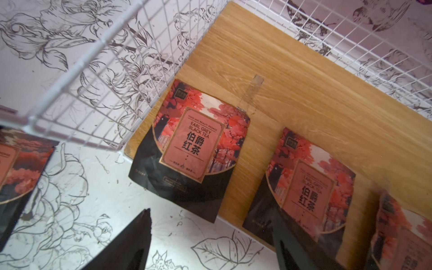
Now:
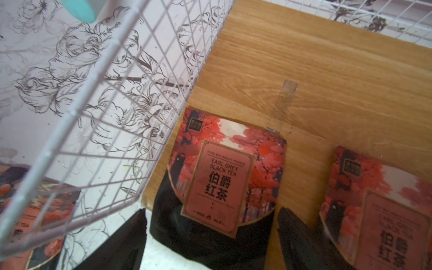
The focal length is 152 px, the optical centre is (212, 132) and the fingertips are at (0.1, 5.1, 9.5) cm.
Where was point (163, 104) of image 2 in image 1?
[153, 75]
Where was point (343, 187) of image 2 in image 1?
[283, 155]
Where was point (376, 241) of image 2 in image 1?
[299, 192]
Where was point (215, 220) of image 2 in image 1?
[187, 168]
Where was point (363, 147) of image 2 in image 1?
[301, 132]
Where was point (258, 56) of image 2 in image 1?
[238, 52]
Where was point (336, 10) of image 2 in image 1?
[298, 32]
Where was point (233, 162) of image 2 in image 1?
[207, 127]
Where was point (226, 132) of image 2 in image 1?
[205, 104]
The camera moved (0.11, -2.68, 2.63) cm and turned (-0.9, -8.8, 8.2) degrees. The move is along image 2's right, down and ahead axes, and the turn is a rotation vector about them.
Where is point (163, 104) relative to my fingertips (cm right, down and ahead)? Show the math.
Same point in image 1: (153, 75)
Lens distortion: small, but non-square pixels can throw off triangulation
Depth by eye ≈ 13.8 cm
Right of the camera ≈ -4.4 cm
Down from the camera ≈ -2.3 cm
From the fingertips = (right, down, depth) - fingertips = (-4.4, -2.3, 13.8) - (0.1, 5.1, 9.5) = (-4.5, -7.4, 4.3) cm
If I closed now, would that point be between the fingertips? no
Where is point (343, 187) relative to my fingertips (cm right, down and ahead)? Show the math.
Same point in image 1: (283, 155)
Lens distortion: small
With the camera's turn undone = (283, 155) rotated by (0.9, 8.8, -8.2) degrees = (316, 142)
Disparity in y = 142 - 187 = -45 px
Pixels from centre = 142 - 132 = 10 px
Depth = (focal length * move down - pixels from centre * move ahead) / disparity = (152 * (-2.68) - 10 * 2.63) / (-45) = (-407.36 - 26.3) / (-45) = -433.66 / (-45) = 9.6 cm
Right of the camera ≈ 8.3 cm
Down from the camera ≈ 3.2 cm
From the fingertips = (right, down, depth) - fingertips = (8.3, 3.2, 9.6) - (0.1, 5.1, 9.5) = (8.2, -1.9, 0.1) cm
If I closed now, would that point be between the fingertips? no
